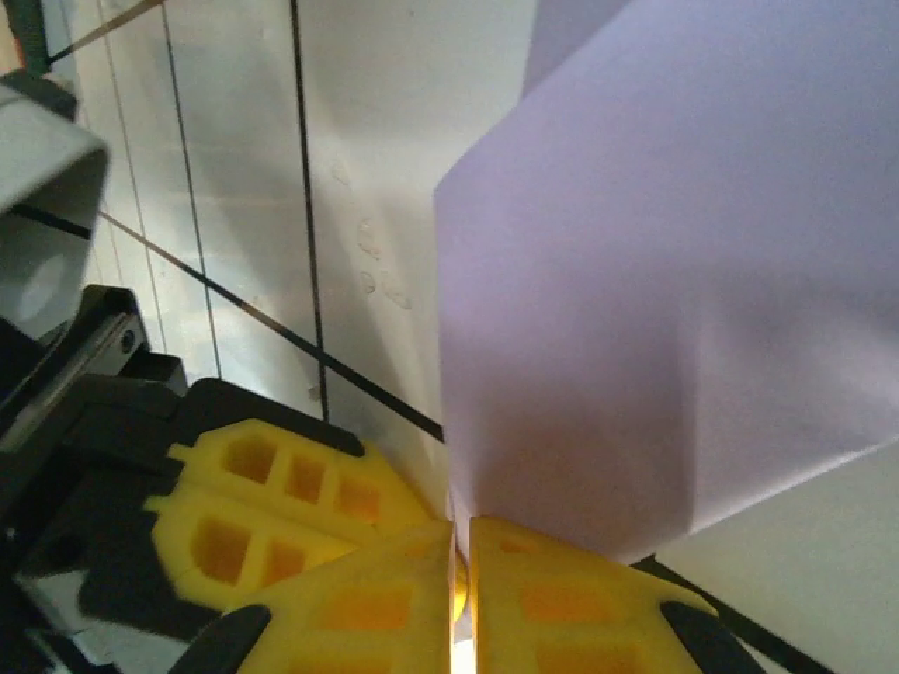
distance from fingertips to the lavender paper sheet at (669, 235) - 6.0 cm
